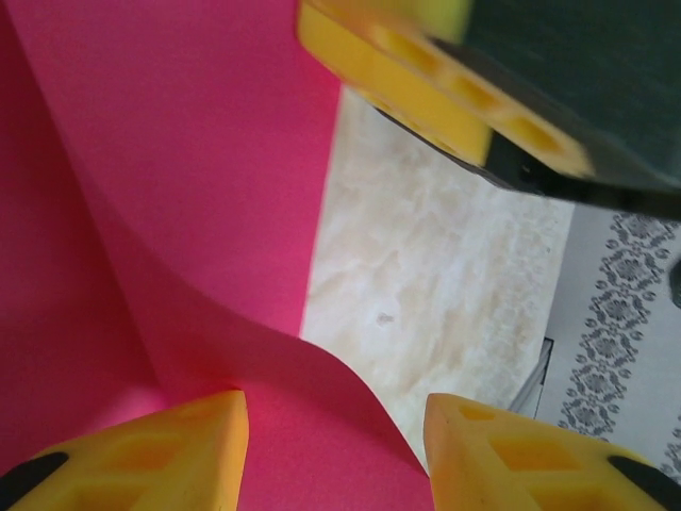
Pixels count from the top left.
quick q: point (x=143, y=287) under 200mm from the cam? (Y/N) Y
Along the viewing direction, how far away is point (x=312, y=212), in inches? Estimated at 5.0in.
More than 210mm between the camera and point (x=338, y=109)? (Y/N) N
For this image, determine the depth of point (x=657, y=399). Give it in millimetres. The camera is 560mm from point (x=657, y=399).
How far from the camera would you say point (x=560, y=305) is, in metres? I'd estimate 0.610m.
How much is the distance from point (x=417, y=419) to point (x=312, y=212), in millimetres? I get 175mm.
